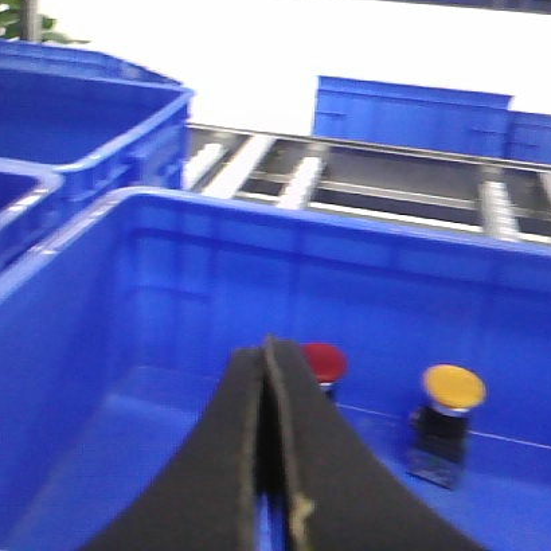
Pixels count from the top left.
A grasp on the yellow button seen at (452,386) requires a jaw opening of about 3.7 centimeters.
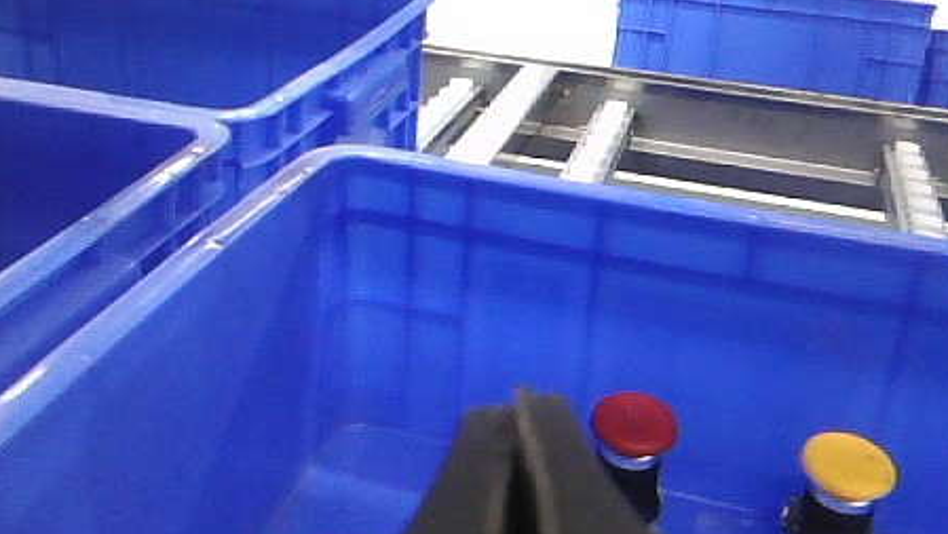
A grasp on the red button seen at (632,421) requires a jaw opening of about 3.6 centimeters.
